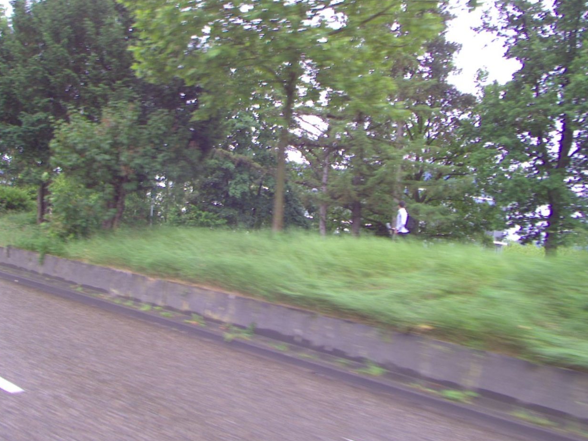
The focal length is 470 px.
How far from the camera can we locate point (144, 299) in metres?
8.29

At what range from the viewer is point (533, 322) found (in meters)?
5.66

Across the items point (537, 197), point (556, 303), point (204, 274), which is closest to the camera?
point (556, 303)

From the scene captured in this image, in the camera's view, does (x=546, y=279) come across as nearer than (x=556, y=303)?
No

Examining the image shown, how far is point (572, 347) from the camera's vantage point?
5329mm

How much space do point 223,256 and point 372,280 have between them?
263cm

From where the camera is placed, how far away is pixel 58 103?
1187 centimetres

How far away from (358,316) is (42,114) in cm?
962

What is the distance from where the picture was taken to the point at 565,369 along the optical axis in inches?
205

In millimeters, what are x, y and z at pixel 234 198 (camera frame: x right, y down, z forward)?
(-3932, -1366, 30413)

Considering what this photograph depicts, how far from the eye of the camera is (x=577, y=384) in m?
5.10

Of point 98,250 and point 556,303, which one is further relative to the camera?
point 98,250

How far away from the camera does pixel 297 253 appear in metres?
8.29

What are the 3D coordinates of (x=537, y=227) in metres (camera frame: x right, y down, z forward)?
(15.15, 0.50, 31.46)

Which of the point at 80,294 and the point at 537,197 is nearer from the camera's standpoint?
the point at 80,294

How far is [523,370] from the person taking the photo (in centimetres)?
534

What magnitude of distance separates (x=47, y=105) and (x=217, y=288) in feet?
23.5

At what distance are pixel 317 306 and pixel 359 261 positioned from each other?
113cm

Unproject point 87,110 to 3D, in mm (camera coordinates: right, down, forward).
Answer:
(-5610, -2871, 12248)

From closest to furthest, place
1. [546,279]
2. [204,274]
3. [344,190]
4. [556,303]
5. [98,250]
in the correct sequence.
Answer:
[556,303]
[546,279]
[204,274]
[98,250]
[344,190]

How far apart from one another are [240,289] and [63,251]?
5016 mm

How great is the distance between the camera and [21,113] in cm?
1086

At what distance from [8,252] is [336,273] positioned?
8583 mm
